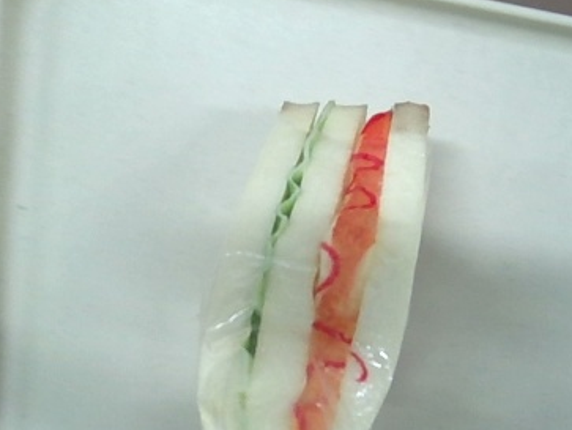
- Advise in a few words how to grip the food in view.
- Gently, without squashing it
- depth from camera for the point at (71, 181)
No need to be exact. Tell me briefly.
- 24 centimetres, roughly.
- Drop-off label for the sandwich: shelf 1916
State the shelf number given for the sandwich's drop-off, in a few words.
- Shelf 1916
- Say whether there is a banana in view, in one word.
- No
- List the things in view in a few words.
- A sandwich, a white tray-like surface
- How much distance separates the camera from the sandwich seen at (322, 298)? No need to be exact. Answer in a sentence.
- I'd say 14 centimetres.
